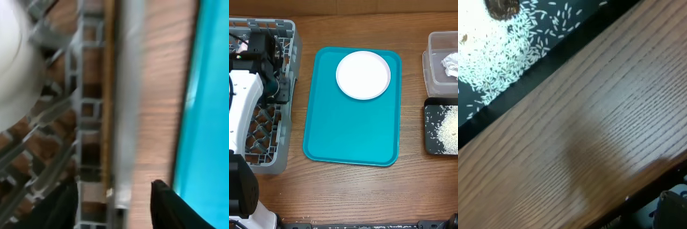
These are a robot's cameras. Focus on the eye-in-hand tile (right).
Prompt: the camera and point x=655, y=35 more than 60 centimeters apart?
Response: no

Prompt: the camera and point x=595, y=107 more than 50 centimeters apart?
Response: no

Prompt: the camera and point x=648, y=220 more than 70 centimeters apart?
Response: no

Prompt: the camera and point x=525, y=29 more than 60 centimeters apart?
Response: no

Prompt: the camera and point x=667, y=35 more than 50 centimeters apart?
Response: no

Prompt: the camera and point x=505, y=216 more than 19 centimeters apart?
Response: yes

